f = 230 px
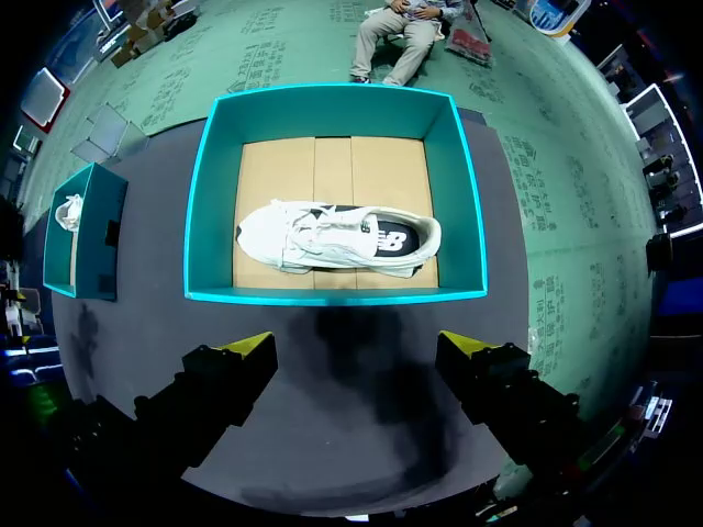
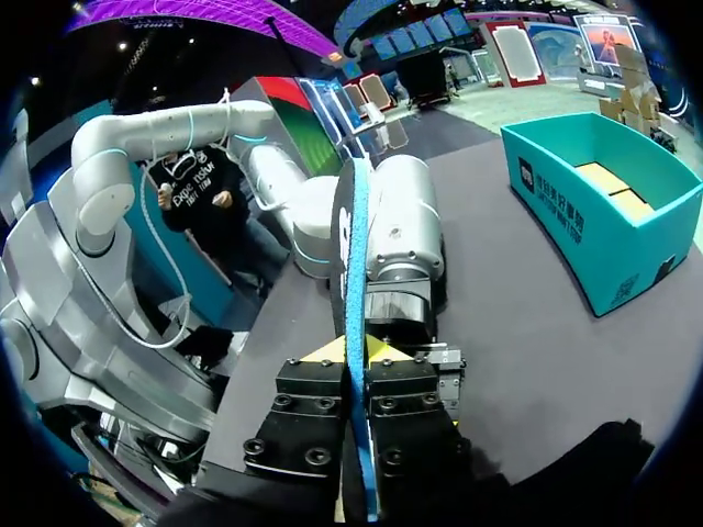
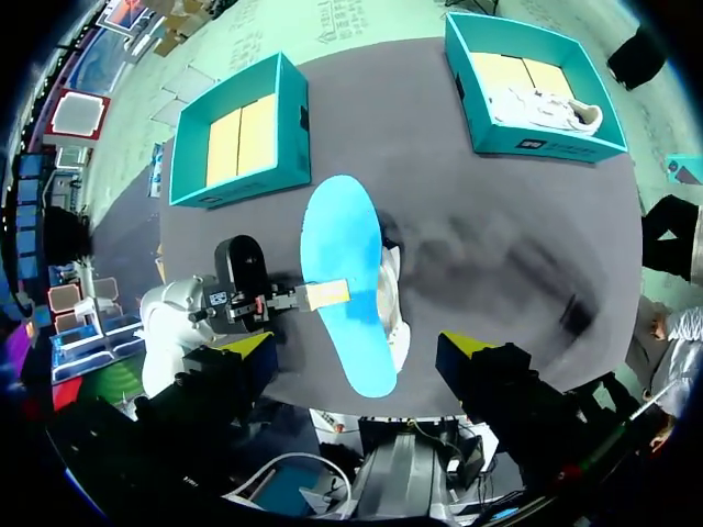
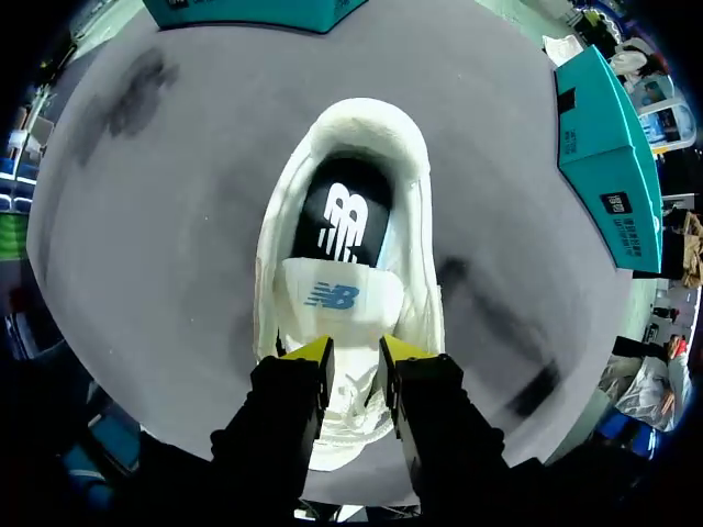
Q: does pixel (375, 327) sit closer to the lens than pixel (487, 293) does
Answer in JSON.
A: {"estimate": true}
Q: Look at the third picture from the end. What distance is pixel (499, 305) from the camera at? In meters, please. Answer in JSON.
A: {"estimate_m": 0.262}
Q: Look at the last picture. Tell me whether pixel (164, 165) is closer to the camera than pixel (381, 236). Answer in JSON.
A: {"estimate": false}
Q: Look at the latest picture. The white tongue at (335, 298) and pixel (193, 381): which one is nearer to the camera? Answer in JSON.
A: {"estimate": "white tongue at (335, 298)"}
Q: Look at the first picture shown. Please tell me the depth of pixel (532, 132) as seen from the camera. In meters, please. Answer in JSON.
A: {"estimate_m": 1.423}
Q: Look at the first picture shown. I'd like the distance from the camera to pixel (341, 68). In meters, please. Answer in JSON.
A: {"estimate_m": 1.329}
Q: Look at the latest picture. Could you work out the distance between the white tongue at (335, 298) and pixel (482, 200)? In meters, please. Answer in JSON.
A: {"estimate_m": 0.187}
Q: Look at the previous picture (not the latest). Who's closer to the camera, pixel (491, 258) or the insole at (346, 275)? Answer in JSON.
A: {"estimate": "insole at (346, 275)"}
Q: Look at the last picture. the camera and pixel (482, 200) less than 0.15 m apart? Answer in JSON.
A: {"estimate": false}
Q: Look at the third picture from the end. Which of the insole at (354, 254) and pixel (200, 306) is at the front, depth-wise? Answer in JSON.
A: {"estimate": "insole at (354, 254)"}
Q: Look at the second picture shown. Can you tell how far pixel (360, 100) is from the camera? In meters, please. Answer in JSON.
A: {"estimate_m": 6.139}
